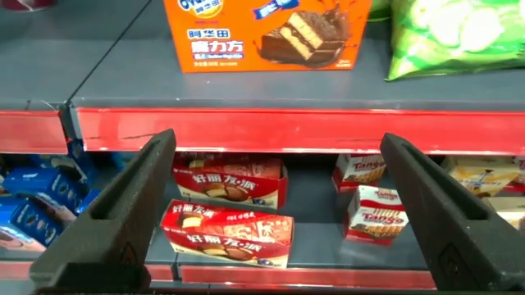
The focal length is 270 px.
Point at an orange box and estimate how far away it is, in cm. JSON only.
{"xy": [262, 33], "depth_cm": 25.1}
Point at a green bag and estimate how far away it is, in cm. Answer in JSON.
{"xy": [455, 33], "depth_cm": 24.6}
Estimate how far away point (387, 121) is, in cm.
24.6
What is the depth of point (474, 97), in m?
0.246
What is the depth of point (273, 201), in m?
0.621
